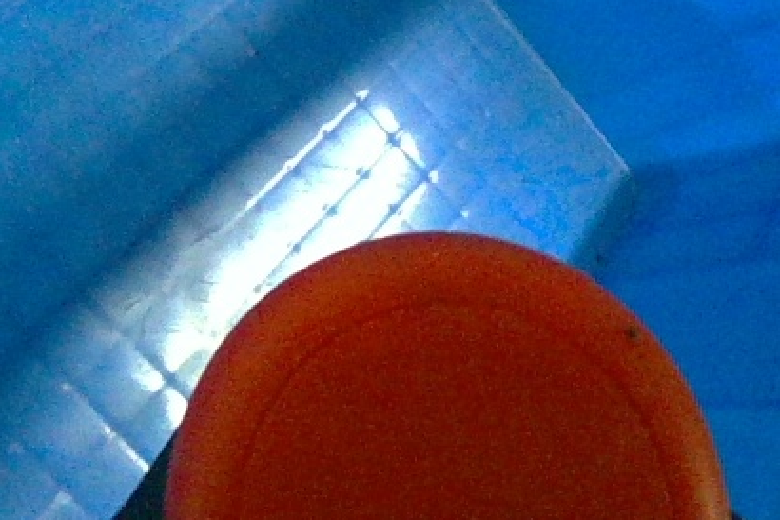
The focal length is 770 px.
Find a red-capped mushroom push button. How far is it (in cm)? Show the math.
Pixel: (448, 427)
Edge pixels: (183, 420), (704, 420)
Size in the image = 704 − 183 = 521 px
Physical size ≈ 4.5 cm
Distance = focal length × physical size / size in the image = 770 × 4.5 / 521 = 6.7 cm
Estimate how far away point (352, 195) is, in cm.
29.7
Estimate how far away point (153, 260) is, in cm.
25.7
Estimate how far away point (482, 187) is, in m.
0.324
